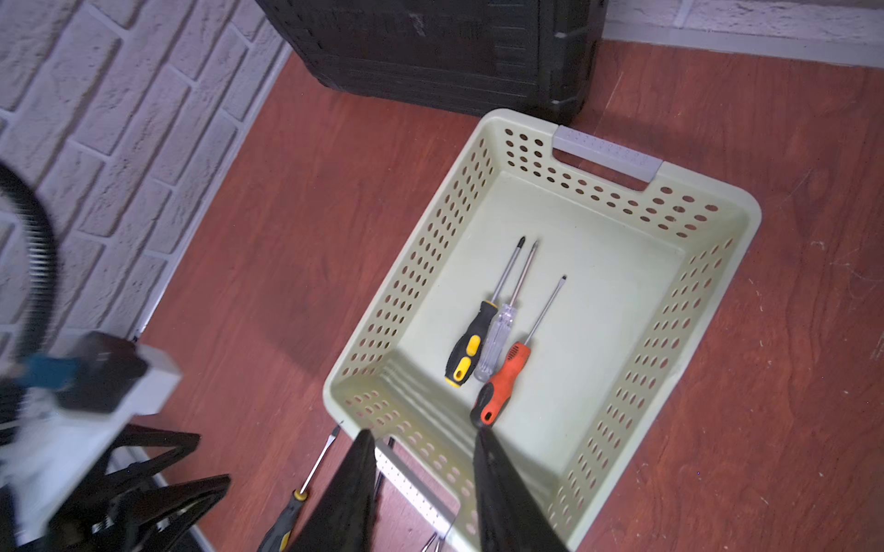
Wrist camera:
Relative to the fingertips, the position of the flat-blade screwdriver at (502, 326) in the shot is higher.
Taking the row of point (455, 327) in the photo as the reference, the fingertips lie below it.
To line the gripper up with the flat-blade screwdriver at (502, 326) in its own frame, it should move 69 millimetres right and 95 millimetres down.
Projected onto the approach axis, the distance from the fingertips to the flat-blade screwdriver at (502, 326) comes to 193 millimetres.
